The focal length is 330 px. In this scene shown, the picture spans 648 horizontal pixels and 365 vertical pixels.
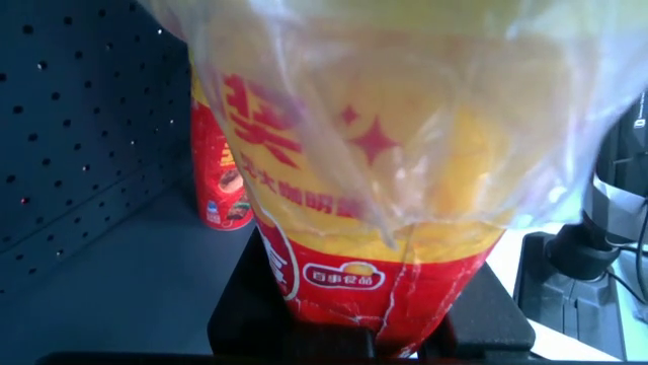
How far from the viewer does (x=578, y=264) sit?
1.775ft

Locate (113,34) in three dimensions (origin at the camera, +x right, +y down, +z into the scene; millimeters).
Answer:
(-171, -124, 271)

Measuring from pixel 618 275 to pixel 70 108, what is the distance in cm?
81.1

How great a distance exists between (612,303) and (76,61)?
0.78m

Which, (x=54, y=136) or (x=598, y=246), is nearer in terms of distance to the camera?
(x=54, y=136)

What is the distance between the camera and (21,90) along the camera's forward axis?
0.770 feet

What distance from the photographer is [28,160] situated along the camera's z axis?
259 mm

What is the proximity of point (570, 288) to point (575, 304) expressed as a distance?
0.03m

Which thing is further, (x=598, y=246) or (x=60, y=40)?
(x=598, y=246)

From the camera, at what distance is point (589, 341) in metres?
0.50

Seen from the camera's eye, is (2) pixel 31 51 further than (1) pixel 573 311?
No

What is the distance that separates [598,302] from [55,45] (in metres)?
0.77

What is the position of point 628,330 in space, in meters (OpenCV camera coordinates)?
(0.477, 0.225, 0.524)

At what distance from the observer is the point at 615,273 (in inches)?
22.85

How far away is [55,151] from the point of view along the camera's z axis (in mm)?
274

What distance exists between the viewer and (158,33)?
12.00 inches

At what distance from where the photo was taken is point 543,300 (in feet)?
1.76
